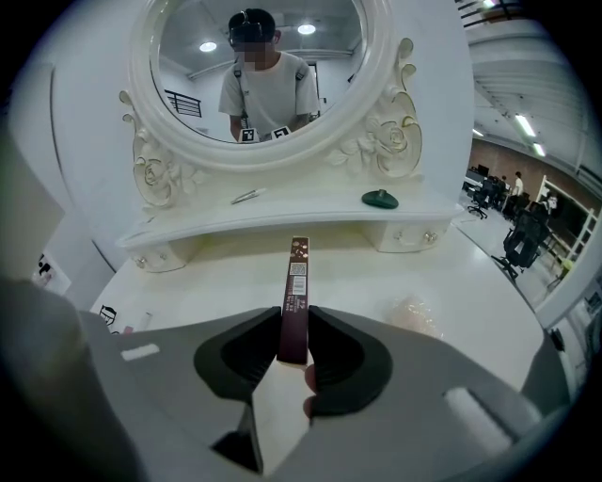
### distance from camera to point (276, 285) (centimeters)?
20.5 cm

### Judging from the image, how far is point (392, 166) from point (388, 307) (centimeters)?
26.5 cm

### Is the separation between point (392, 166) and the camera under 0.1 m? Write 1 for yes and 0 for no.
0

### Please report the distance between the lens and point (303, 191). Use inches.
10.6 in

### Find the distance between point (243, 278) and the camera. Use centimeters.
22.0 cm

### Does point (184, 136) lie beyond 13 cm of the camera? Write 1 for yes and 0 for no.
1

